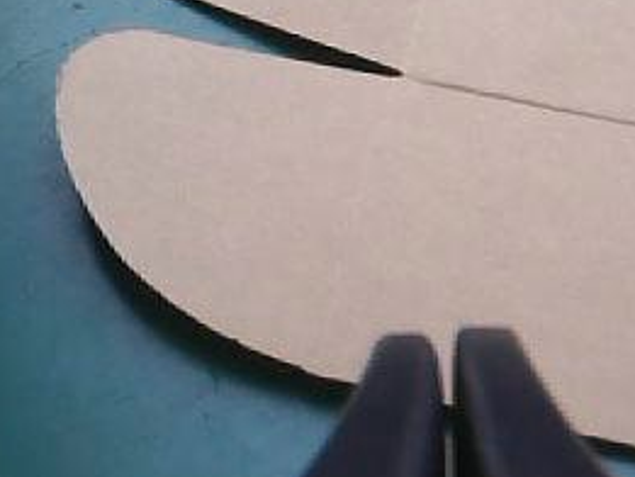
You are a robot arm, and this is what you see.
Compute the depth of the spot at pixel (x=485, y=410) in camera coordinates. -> Roughly 3.9 in from the viewpoint.
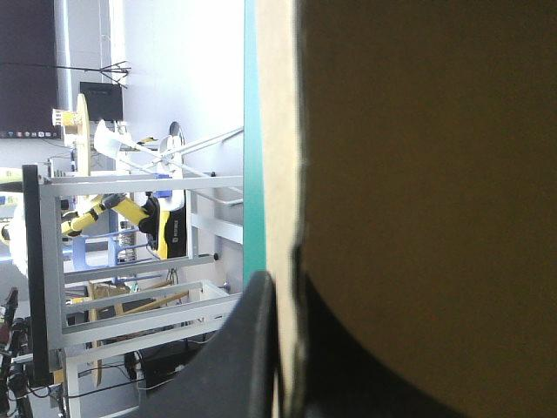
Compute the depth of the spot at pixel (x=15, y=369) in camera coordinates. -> Roughly 73.6 in from the viewpoint.
